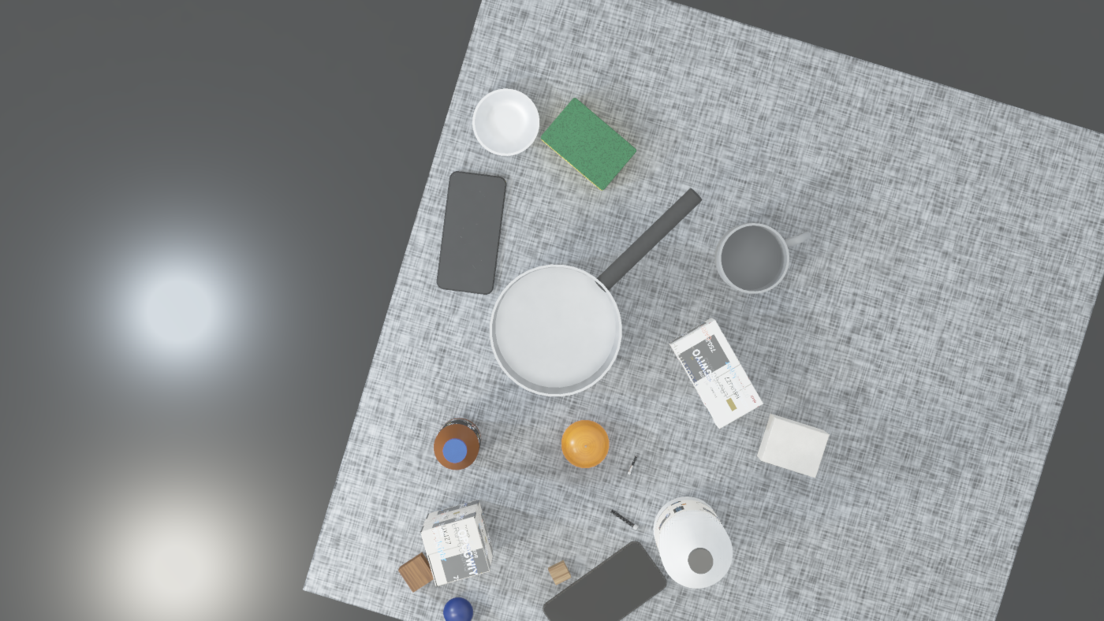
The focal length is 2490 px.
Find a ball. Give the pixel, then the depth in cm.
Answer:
[458, 610], 325.8 cm

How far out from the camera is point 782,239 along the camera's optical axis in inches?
126.08

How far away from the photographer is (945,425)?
328.9 cm

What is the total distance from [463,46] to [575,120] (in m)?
0.73

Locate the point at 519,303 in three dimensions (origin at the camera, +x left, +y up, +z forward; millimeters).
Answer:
(43, 9, 3279)

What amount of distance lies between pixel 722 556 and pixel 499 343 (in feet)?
1.48

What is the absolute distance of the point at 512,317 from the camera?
3279 millimetres

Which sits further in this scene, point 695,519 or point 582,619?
point 582,619

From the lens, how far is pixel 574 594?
10.788ft

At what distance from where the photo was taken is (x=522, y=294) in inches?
129.06

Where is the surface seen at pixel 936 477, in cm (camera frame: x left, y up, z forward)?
(-50.9, -22.1, 329.1)

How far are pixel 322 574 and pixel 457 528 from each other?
11.07 inches

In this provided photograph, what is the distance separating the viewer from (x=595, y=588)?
3288 mm

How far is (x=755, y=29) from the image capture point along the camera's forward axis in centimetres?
327.0

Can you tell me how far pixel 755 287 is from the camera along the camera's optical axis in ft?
10.76

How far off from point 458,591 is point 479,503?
124mm

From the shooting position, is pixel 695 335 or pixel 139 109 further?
pixel 139 109

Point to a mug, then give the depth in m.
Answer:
[754, 257], 3.277 m
